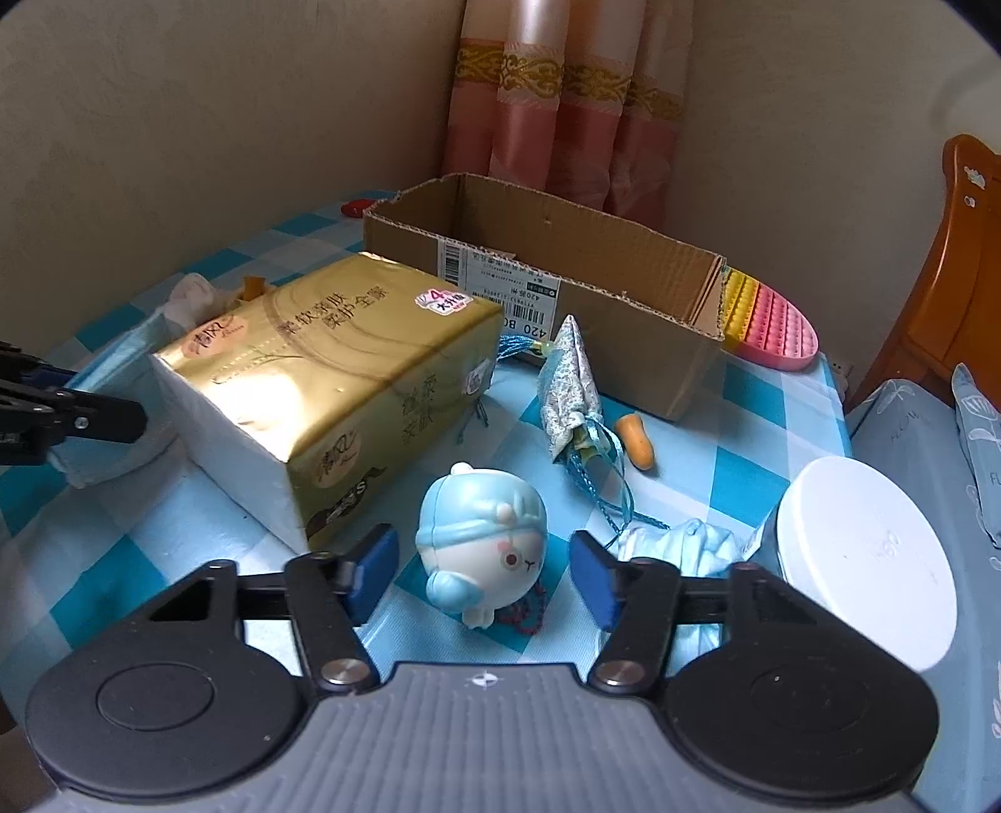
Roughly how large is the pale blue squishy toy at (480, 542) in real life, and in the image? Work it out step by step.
True size ≈ 5.3 cm
Endpoints: (463, 620), (496, 470)
Apparent size = √((496 - 463)² + (620 - 470)²) = 154 px
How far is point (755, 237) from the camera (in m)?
0.890
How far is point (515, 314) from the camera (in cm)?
26.4
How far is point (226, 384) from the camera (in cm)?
15.0
